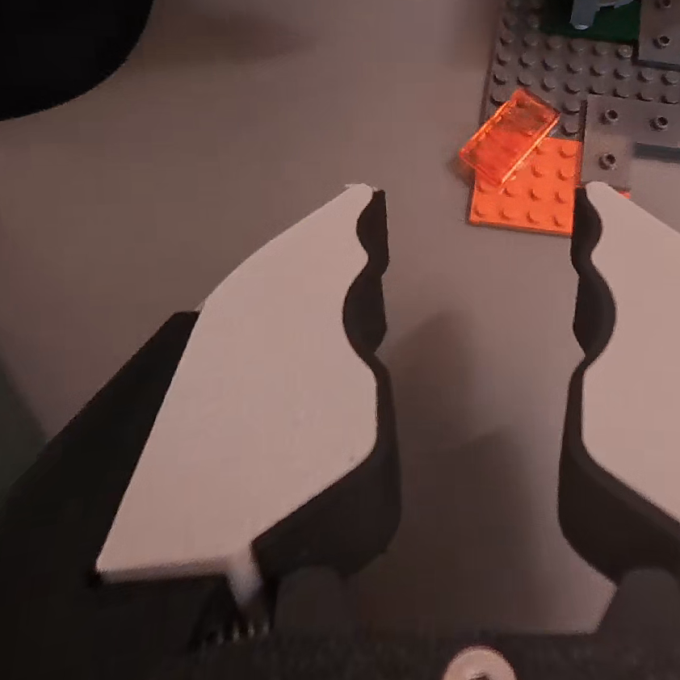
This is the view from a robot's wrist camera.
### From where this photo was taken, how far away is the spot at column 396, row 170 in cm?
It's roughly 20.0 centimeters from the lens.

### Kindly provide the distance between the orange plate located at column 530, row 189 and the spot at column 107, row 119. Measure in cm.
Estimated: 13.8 centimeters.

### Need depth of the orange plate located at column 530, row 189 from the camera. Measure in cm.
Maybe 19.0 centimeters.

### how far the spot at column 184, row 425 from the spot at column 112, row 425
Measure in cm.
approx 0.8 centimeters

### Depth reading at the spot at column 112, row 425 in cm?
About 8.6 centimeters from the camera.

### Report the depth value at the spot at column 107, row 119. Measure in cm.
It's 22.2 centimeters away.

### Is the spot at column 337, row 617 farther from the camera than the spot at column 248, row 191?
Nope

